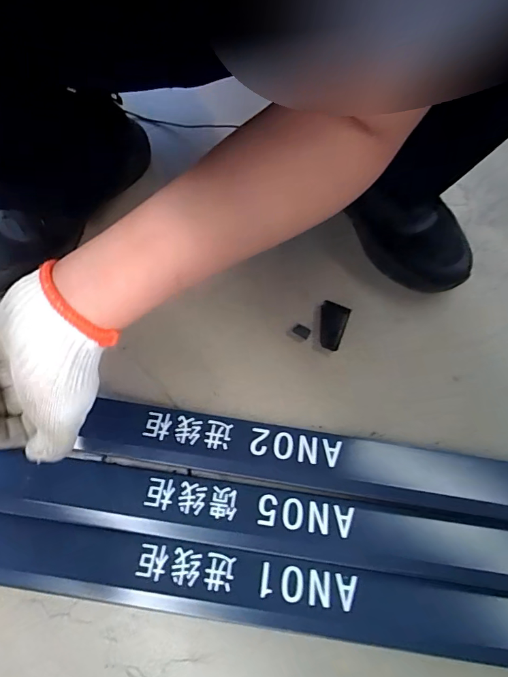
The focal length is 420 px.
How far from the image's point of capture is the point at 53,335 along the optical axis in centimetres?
26.5

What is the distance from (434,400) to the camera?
498 millimetres

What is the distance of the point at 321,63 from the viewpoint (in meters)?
0.365

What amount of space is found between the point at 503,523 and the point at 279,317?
0.316m

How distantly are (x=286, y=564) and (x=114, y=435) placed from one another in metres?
0.211

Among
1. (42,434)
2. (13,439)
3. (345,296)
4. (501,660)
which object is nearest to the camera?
(42,434)

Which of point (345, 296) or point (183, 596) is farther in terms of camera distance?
point (345, 296)

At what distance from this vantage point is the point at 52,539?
0.411 m

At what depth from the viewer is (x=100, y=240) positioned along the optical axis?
0.278 metres

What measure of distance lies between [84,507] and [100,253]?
0.272 m

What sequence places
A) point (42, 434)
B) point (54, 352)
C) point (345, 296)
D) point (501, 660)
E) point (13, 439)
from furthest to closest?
point (345, 296) > point (501, 660) > point (13, 439) > point (42, 434) > point (54, 352)

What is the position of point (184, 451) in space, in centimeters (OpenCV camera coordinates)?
(-7.1, 11.5, 43.2)

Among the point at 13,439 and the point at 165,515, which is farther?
the point at 165,515

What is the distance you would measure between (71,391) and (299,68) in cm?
33.5

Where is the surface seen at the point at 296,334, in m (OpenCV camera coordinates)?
(0.051, -0.004, 0.504)

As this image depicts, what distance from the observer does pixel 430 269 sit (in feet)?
1.691

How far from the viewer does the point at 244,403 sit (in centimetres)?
47.4

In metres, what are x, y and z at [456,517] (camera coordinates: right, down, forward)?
(0.202, 0.178, 0.422)

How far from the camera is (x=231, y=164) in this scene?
283 millimetres

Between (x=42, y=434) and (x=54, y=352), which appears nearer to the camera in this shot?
(x=54, y=352)

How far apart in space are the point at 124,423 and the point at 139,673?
0.229m

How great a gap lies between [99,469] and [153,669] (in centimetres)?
19.0

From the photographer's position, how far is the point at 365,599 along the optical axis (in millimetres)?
394
